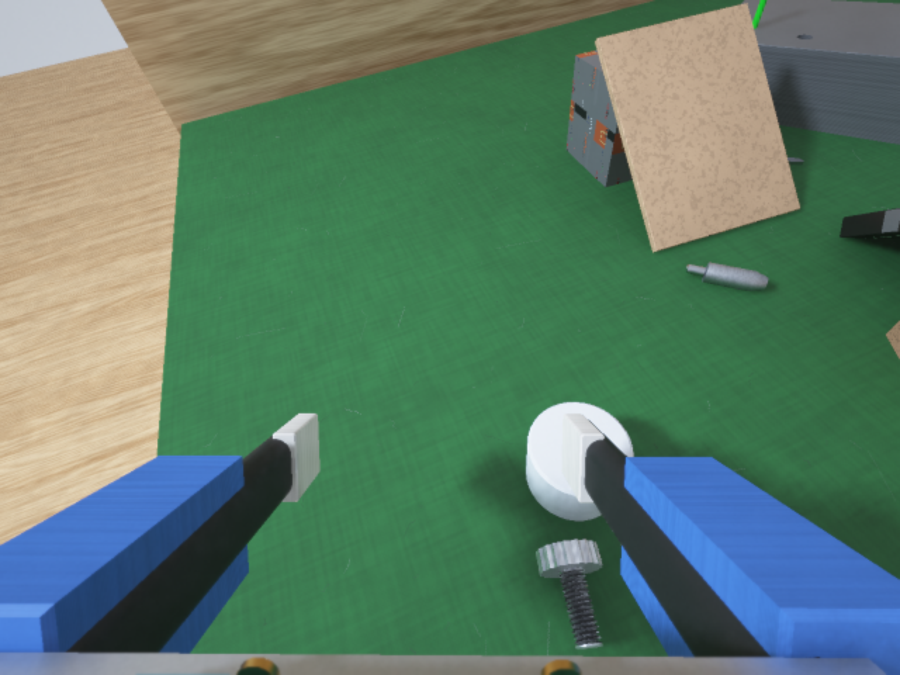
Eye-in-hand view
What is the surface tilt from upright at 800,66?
0 degrees.
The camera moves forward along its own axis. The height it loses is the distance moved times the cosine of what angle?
40 degrees.
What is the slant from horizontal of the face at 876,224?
90 degrees.
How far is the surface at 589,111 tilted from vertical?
0 degrees.
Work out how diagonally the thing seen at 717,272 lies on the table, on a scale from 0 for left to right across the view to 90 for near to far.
26 degrees.
